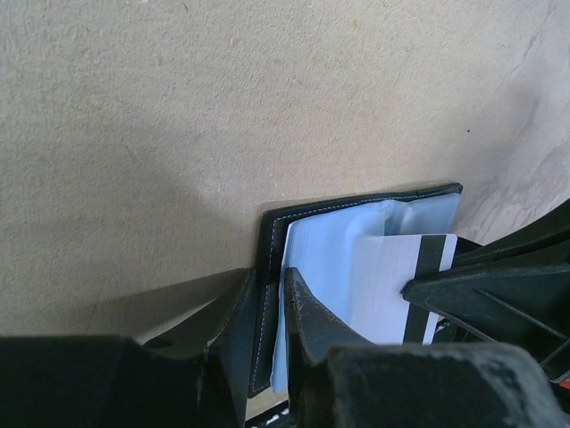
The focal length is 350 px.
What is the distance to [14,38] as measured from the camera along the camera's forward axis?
0.078 metres

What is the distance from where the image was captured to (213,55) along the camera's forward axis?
10.5 cm

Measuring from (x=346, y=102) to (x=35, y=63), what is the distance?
10.5 centimetres

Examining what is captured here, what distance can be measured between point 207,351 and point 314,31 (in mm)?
109

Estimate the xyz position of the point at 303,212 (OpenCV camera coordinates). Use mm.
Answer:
(8, -1, 150)

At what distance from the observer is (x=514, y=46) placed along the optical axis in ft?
0.677

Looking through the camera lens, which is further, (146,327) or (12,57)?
(146,327)

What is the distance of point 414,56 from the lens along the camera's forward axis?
0.158 meters

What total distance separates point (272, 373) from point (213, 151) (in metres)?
0.120

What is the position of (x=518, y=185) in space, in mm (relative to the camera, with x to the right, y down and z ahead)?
(209, -26, 305)

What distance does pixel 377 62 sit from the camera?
0.478ft

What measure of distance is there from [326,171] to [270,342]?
0.085 m

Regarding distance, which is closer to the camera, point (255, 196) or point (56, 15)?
point (56, 15)

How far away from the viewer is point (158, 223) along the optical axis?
116mm

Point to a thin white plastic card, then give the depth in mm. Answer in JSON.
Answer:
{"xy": [397, 285], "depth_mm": 194}

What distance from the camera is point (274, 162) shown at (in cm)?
13.4

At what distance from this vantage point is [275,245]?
0.475 ft

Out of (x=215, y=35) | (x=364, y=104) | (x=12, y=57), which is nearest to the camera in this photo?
(x=12, y=57)
